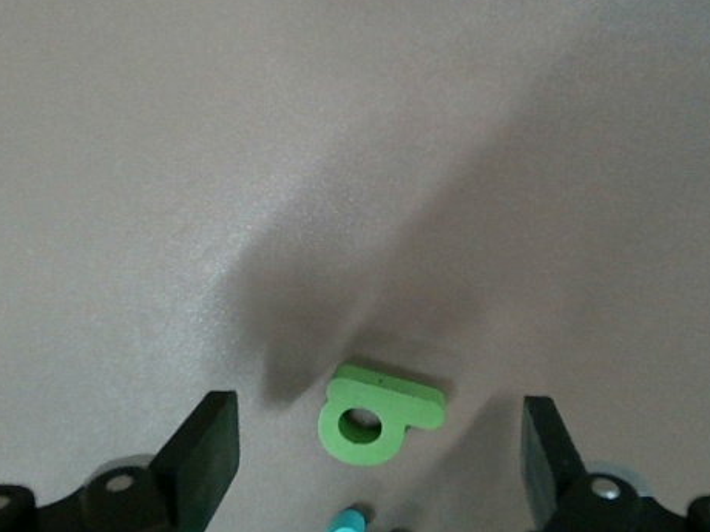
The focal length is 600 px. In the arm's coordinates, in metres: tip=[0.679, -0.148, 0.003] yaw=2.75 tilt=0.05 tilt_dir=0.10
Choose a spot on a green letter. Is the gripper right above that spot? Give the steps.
Green letter: pixel (377, 412)
Where the gripper would land: (379, 433)
Error right in the image ≈ 0.000 m
Error up in the image ≈ 0.006 m
Image right, in the arm's axes = (cos(yaw), sin(yaw)) = (cos(2.75), sin(2.75)) = (-0.924, 0.382)
Image up, in the arm's axes = (-sin(yaw), cos(yaw)) = (-0.382, -0.924)
Move = error right × image right + error up × image up = 0.000 × (-0.924, 0.382) + 0.006 × (-0.382, -0.924) = (-0.002, -0.006) m
Goal = tip + move = (0.679, -0.148) + (-0.002, -0.006) = (0.677, -0.154) m
Distance to move = √((-0.002)² + (-0.006)²) = 0.006 m
Lined up (within 0.02 m)? 0.006 < 0.02, so yes
